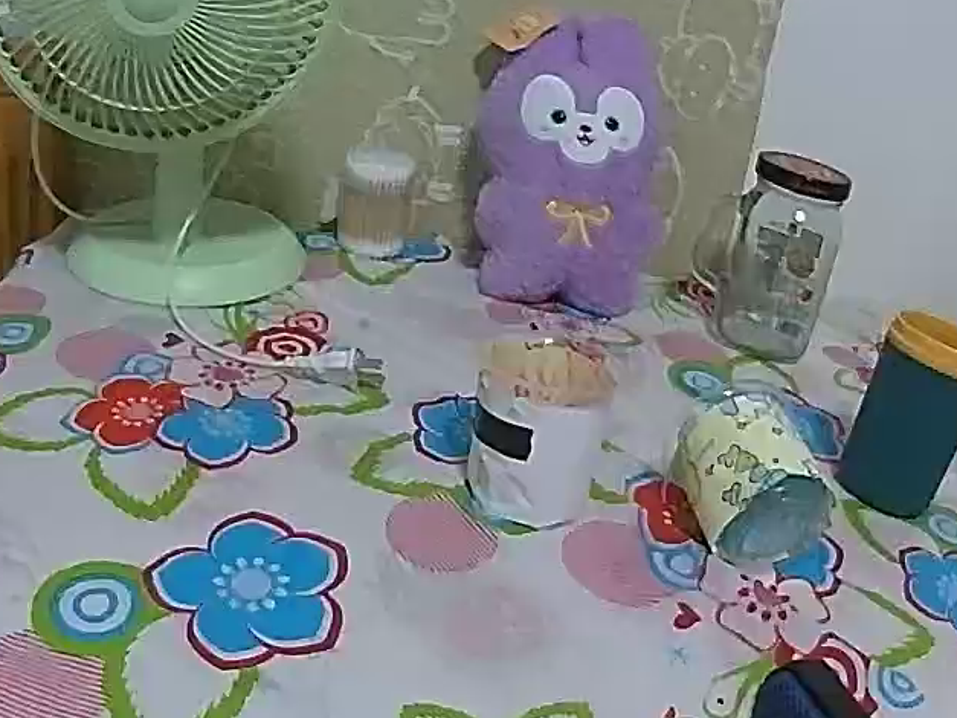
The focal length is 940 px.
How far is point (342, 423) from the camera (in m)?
0.510
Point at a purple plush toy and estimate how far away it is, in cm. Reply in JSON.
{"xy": [568, 165], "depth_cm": 63.6}
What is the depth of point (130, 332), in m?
0.575
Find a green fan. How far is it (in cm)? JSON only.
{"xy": [164, 51], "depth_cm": 50.0}
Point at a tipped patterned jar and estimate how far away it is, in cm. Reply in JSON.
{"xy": [744, 486], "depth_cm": 40.7}
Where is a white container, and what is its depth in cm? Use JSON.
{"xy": [538, 433], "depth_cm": 42.3}
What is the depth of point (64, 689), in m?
0.326
